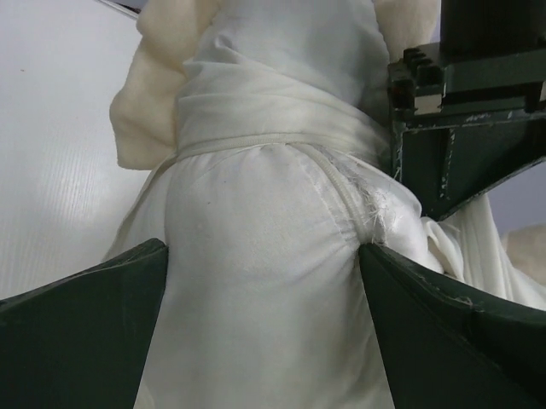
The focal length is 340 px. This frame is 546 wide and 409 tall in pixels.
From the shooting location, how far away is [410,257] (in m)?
0.136

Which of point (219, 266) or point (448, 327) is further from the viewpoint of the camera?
point (219, 266)

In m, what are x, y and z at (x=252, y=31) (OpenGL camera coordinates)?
(-0.009, 0.083, -0.162)

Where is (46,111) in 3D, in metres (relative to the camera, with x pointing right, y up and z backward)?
(-0.312, 0.126, -0.461)

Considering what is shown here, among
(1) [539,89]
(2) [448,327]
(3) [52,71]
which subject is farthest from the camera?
(3) [52,71]

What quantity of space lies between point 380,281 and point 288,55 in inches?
4.40

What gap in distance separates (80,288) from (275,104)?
0.350ft

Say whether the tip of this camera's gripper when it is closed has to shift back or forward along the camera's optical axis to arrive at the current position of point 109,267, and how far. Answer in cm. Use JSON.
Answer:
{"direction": "back", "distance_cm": 4.9}

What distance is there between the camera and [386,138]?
169mm

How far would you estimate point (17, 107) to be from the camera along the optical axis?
0.440 metres

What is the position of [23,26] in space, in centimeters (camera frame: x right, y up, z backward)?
(-34.7, 24.6, -46.5)

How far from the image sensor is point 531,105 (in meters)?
0.126

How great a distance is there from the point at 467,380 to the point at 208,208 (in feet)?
0.328

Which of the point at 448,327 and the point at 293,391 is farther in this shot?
the point at 293,391

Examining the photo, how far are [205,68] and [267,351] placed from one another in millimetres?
131

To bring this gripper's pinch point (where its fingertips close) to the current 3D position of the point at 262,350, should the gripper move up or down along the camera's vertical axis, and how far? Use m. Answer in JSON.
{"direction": "down", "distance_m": 0.039}

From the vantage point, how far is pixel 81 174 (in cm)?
47.2

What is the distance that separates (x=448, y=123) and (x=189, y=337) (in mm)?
137

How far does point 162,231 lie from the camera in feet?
0.473

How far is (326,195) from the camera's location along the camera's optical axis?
0.436ft

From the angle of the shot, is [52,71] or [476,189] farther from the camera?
[52,71]

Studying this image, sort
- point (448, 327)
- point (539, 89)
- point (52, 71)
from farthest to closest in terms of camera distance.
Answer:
point (52, 71)
point (539, 89)
point (448, 327)

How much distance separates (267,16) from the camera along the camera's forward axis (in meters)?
0.163

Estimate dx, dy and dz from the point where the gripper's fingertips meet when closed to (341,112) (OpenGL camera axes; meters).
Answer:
(0.036, 0.061, -0.011)

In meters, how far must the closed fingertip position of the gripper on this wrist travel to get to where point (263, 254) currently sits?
0.021

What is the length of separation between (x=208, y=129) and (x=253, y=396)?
4.51 inches

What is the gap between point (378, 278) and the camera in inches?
4.98
